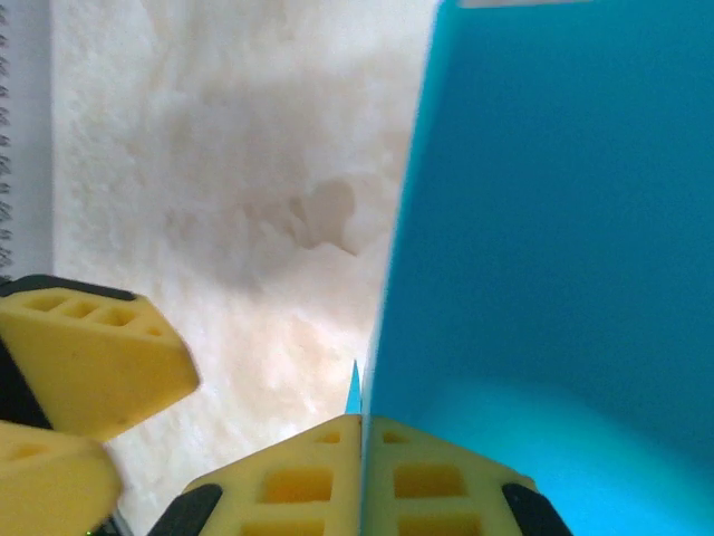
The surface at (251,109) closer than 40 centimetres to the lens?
Yes.

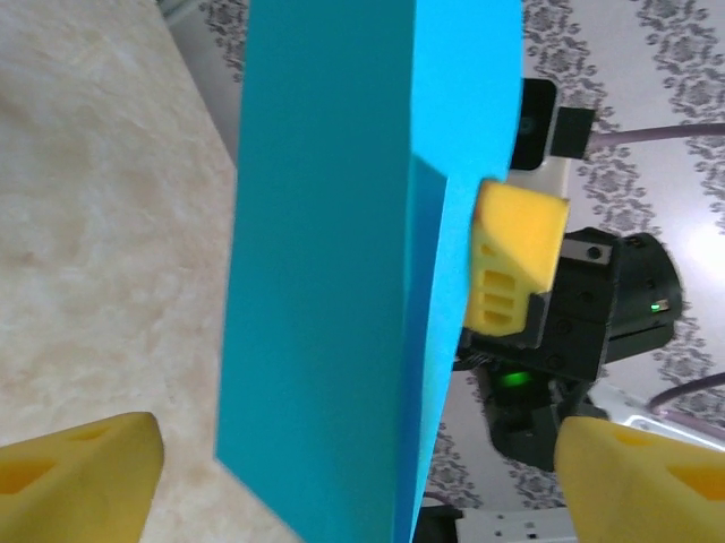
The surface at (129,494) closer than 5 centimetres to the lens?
No.

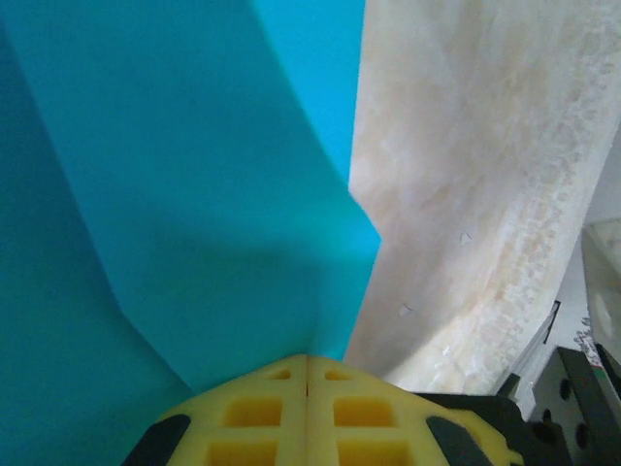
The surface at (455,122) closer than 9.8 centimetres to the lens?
No.

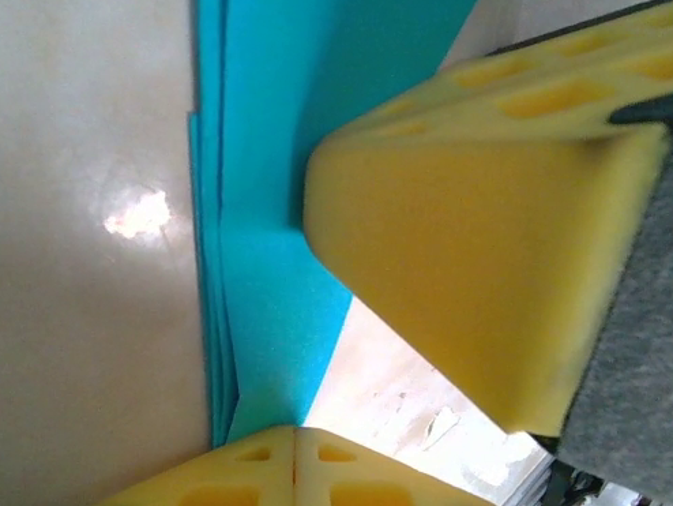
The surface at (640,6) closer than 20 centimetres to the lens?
Yes.

